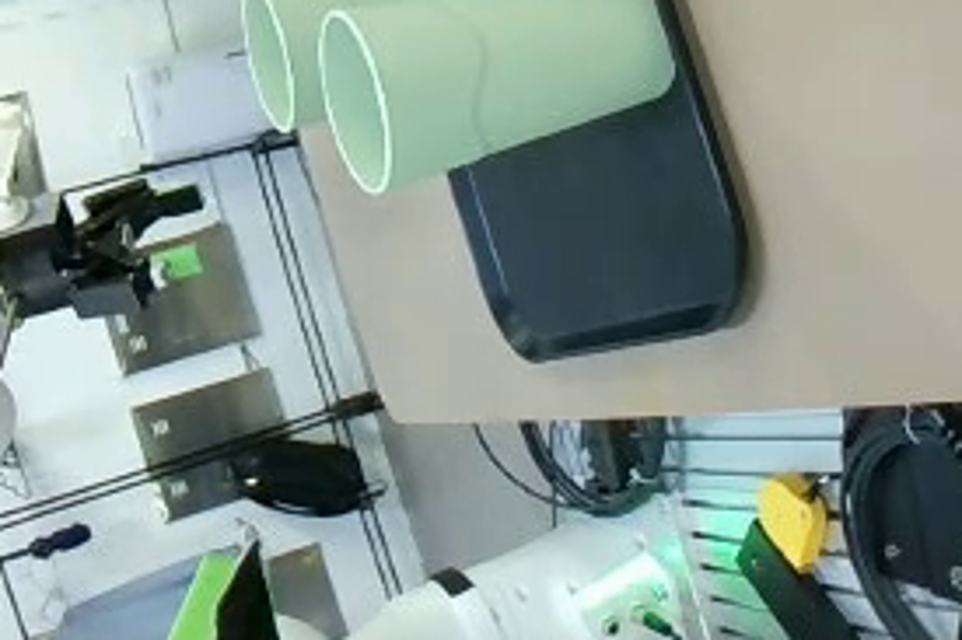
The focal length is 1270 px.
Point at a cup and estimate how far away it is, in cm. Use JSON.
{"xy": [435, 85], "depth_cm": 54.6}
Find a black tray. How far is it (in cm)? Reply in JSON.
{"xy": [606, 225], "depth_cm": 73.1}
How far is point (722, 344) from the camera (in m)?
0.65
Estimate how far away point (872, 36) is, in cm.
49.2
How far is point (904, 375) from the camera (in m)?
0.53
